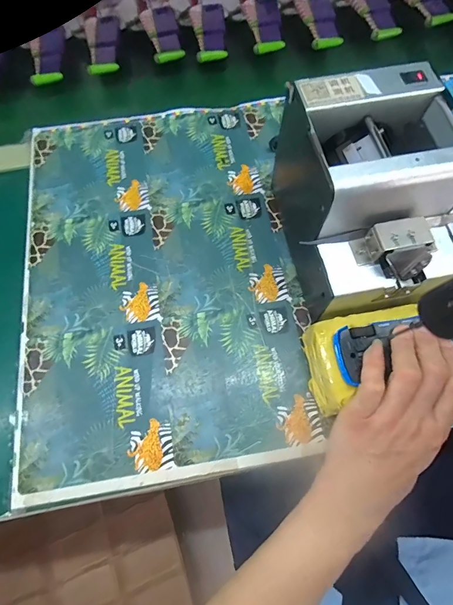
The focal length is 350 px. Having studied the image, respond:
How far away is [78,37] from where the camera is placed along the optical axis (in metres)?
0.530

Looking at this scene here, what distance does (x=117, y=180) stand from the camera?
44.0cm

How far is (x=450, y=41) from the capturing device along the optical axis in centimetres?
59.1

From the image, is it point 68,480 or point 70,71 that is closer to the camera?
point 68,480

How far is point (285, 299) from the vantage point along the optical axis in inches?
14.87

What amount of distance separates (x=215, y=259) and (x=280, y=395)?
0.165m

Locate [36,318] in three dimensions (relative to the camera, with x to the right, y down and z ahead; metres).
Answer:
(-0.204, 0.017, 0.372)

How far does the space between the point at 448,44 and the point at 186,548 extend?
1.132 m

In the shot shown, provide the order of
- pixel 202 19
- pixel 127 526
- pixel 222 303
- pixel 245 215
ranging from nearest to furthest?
pixel 222 303, pixel 245 215, pixel 202 19, pixel 127 526

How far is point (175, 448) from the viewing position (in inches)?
12.69

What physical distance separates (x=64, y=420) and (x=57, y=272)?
0.161m

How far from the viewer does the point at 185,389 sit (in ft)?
1.120

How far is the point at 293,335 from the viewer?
365mm

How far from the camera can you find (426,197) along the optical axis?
29.9cm

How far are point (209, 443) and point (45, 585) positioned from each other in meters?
0.779

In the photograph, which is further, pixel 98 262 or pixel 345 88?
pixel 98 262

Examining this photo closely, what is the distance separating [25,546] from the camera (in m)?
0.779

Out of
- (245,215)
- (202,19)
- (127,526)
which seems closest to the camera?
(245,215)

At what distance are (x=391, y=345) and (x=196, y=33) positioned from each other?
0.527 metres

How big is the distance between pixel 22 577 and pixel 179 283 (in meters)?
0.843

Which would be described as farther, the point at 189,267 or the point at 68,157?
the point at 68,157

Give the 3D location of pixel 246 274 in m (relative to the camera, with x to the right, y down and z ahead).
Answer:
(0.023, -0.032, 0.389)

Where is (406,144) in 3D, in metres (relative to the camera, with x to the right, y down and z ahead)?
(0.168, -0.147, 0.323)
